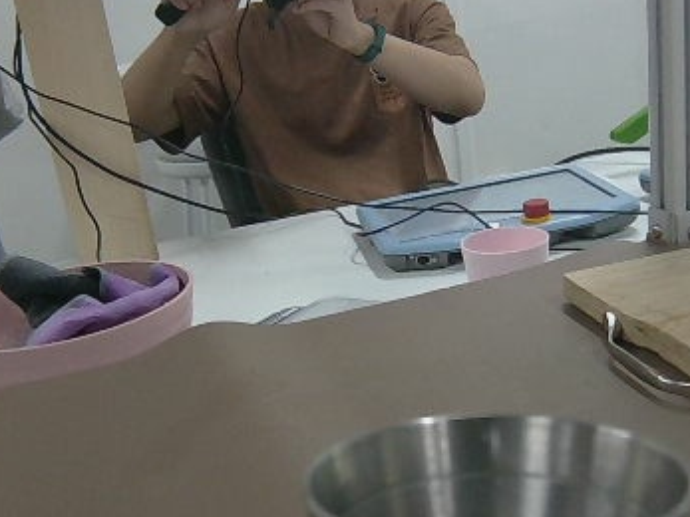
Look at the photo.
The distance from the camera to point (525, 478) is 19.3 cm.
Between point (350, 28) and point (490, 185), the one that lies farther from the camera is point (350, 28).
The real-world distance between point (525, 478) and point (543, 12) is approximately 254.6 cm.
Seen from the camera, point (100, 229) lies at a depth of 113.2 cm.
